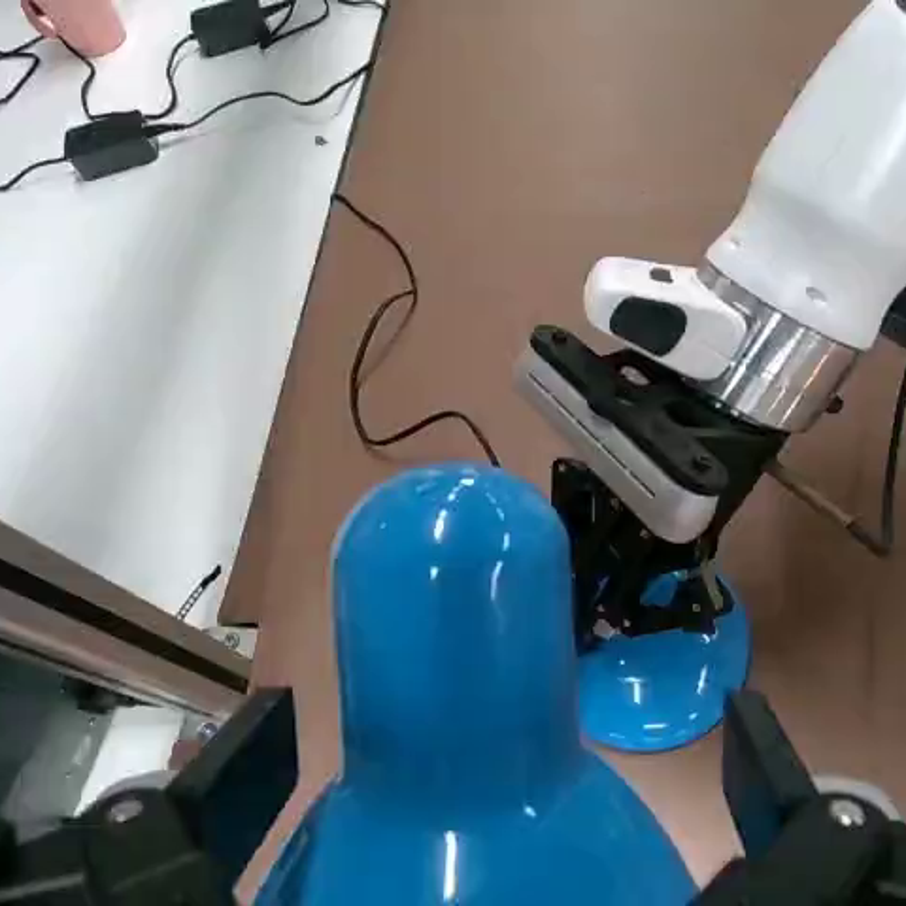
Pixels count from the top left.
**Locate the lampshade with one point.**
<457, 699>

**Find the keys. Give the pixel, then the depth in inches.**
I can't find the keys in this picture.

